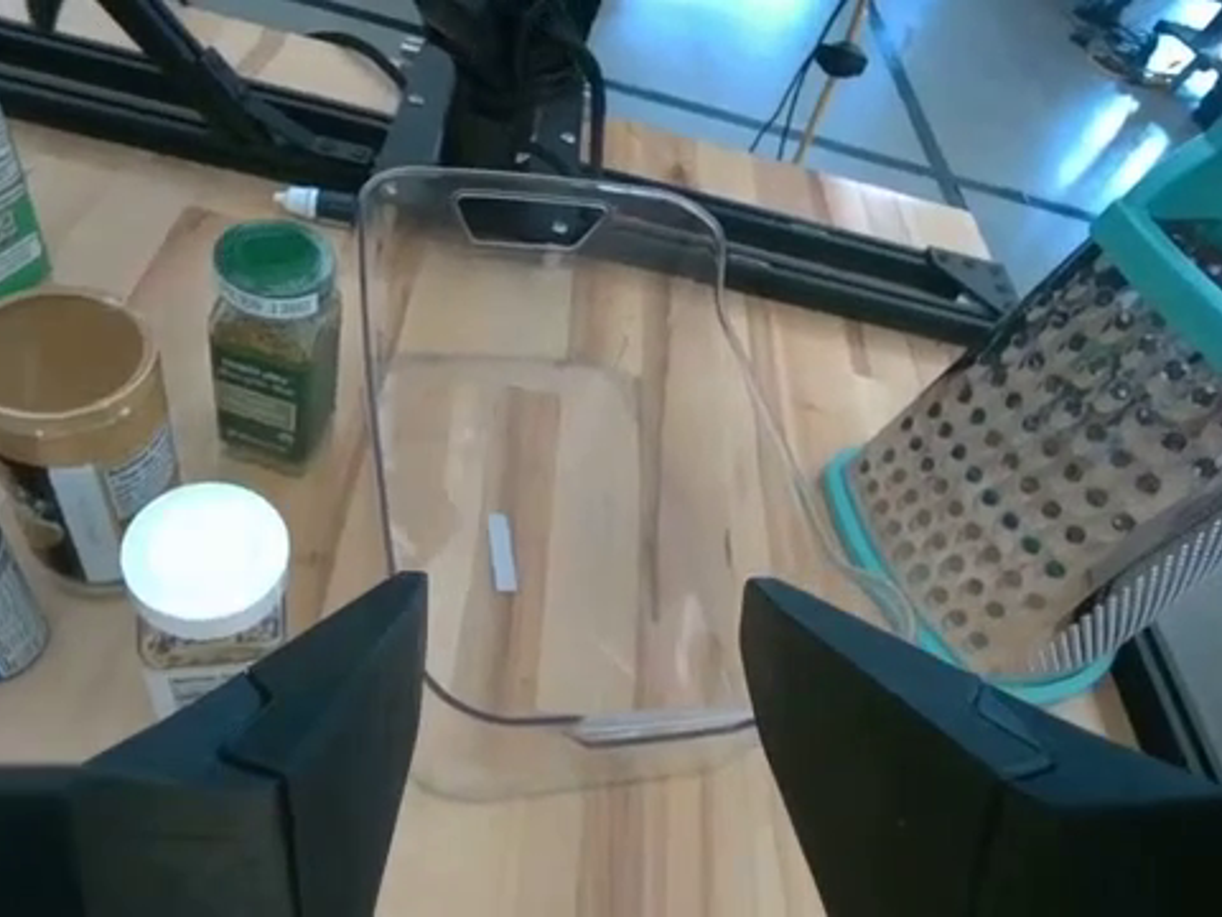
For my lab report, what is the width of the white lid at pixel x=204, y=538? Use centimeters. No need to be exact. 4
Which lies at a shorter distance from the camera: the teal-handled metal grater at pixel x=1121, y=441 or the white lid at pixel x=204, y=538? white lid
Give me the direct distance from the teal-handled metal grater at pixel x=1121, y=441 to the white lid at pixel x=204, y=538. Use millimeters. 325
